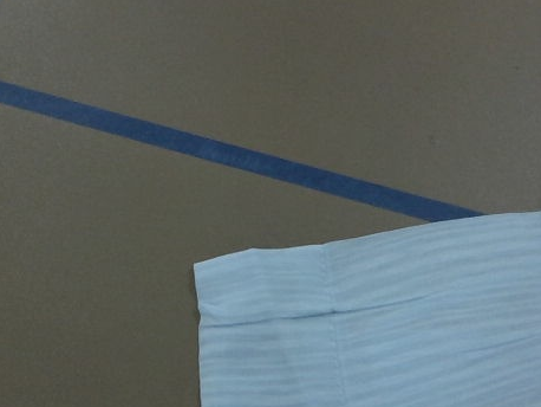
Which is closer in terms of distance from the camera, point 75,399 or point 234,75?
point 75,399

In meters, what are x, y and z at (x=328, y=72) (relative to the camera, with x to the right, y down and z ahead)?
(0.025, -0.057, 0.246)

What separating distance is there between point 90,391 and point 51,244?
0.06 meters

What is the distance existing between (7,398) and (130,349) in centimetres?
4.2

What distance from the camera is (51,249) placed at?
7.77 inches

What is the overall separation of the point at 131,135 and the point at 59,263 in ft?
0.20

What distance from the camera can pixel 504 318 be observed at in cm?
20.1

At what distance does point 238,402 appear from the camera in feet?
0.59

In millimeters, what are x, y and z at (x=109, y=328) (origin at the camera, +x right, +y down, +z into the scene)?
(-56, 43, 187)

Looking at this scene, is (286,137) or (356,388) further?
(286,137)

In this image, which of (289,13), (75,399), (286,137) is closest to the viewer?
(75,399)

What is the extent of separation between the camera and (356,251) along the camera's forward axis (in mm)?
207

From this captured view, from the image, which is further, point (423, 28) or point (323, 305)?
point (423, 28)

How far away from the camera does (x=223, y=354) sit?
18.5 centimetres

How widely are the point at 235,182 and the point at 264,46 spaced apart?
2.75 inches

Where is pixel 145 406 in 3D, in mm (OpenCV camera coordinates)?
(-41, 67, 176)

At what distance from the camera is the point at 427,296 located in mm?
202

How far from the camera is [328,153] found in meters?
0.23

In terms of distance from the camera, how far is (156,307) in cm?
19.2

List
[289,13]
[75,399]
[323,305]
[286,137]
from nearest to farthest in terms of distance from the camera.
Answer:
[75,399], [323,305], [286,137], [289,13]

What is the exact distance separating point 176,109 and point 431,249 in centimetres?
11.6

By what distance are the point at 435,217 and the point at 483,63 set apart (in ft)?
0.28

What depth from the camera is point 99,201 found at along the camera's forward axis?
0.681 feet
